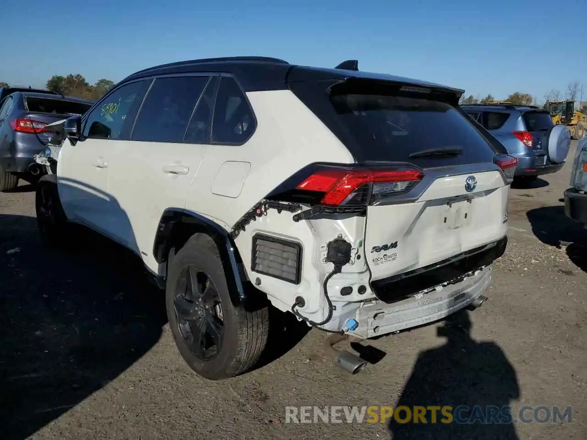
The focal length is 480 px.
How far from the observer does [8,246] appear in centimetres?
553

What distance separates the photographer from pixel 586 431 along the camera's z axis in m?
2.63

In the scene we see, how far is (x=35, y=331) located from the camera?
11.7 ft

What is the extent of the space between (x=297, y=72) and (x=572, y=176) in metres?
4.07

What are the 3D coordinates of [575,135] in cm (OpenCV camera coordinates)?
(1714, -515, 2912)

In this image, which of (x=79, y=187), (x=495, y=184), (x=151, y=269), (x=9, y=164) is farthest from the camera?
(x=9, y=164)

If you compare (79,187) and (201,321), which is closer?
(201,321)

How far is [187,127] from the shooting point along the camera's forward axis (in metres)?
3.17

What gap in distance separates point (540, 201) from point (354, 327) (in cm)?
801

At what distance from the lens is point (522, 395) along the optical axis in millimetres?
2945

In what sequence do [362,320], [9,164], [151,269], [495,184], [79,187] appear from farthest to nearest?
1. [9,164]
2. [79,187]
3. [151,269]
4. [495,184]
5. [362,320]

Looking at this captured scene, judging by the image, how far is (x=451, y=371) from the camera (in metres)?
3.21

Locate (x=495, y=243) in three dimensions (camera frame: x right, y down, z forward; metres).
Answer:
(1.33, 0.15, 3.15)

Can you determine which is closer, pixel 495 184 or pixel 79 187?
pixel 495 184

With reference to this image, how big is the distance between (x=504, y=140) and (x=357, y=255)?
858cm

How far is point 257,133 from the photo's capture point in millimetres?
2609

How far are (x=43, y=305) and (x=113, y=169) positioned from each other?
1.30 meters

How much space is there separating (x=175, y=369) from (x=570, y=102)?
1354 inches

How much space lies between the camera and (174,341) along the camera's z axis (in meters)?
3.29

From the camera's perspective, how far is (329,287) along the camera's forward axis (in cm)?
226

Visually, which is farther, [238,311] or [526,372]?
[526,372]

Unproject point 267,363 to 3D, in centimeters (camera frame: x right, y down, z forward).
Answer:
(-18, 97, 326)

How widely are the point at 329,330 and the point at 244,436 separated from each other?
2.55 feet
